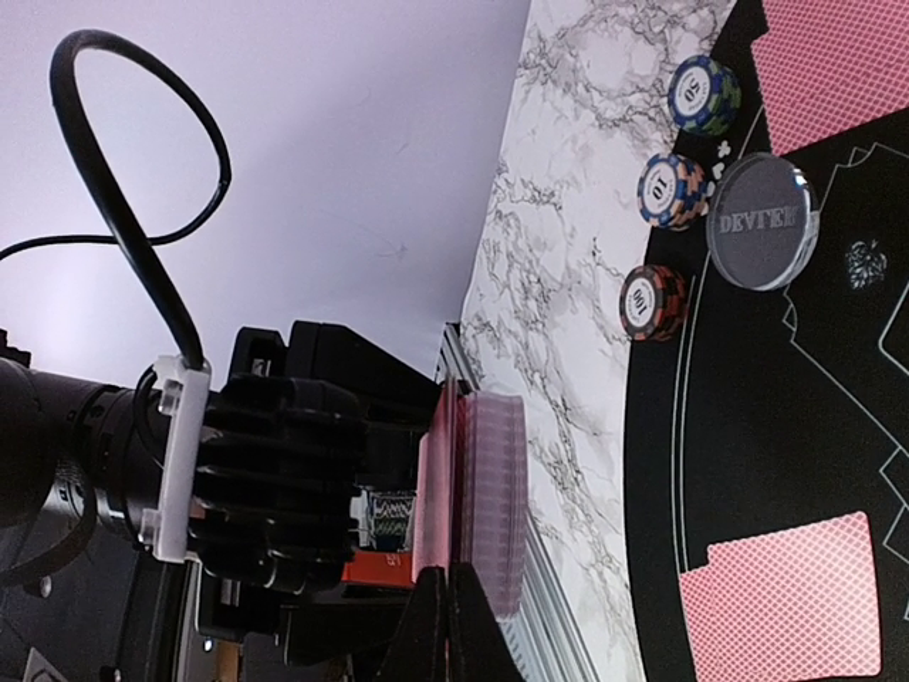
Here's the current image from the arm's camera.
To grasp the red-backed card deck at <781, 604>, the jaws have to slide right.
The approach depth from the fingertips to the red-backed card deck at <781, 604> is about 0.02 meters.
